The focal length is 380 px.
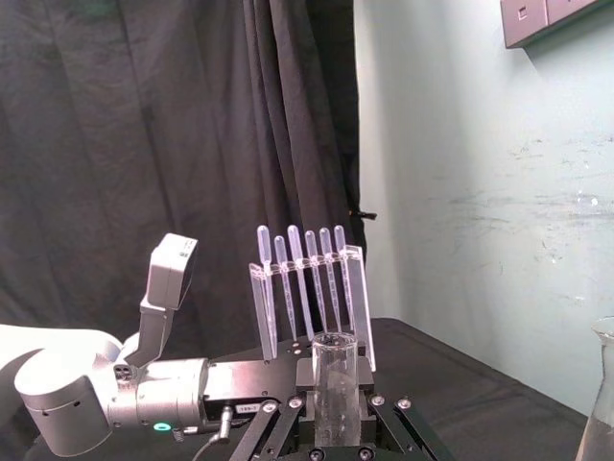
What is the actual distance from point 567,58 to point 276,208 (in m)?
0.712

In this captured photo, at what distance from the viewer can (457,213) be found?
3.173 feet

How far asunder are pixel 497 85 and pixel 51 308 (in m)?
1.346

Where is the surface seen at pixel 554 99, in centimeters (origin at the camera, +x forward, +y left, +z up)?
(66.7, -43.5, 24.4)

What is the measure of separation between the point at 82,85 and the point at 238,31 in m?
0.483

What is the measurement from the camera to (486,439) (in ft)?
1.307

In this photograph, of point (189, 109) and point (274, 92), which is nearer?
point (274, 92)

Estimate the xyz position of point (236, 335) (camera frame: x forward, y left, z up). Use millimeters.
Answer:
(1269, 249, -333)

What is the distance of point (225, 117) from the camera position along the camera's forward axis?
3.846 feet

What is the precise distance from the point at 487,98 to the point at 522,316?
0.481 metres

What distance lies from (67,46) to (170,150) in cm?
39.6

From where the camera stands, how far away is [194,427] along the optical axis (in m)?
0.339

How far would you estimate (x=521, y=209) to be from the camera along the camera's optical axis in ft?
2.551

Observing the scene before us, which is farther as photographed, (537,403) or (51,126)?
(51,126)

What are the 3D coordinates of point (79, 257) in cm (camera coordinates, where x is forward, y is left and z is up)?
(114.5, 70.7, -6.5)

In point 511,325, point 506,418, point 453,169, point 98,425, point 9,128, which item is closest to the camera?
point 98,425

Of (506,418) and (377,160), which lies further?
(377,160)

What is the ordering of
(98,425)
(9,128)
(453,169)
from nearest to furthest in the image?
1. (98,425)
2. (453,169)
3. (9,128)

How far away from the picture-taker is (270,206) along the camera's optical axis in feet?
3.497

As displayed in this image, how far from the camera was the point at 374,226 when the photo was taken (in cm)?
141.0

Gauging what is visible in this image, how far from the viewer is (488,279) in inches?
35.65

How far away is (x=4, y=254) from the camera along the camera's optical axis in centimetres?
110.1

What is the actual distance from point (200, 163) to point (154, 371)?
0.945 meters
